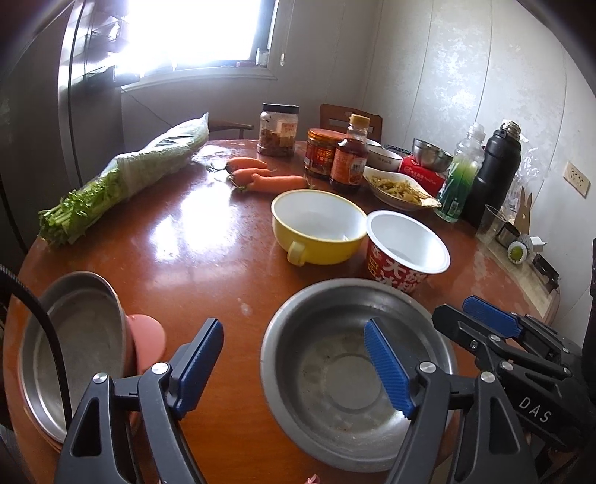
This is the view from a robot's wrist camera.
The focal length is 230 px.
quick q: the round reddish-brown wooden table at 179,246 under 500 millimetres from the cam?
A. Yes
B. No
A
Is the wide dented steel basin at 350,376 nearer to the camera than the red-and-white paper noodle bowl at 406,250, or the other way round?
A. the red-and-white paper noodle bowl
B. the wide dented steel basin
B
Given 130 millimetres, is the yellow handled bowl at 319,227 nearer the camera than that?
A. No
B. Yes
A
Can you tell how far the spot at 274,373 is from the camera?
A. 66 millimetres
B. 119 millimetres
B
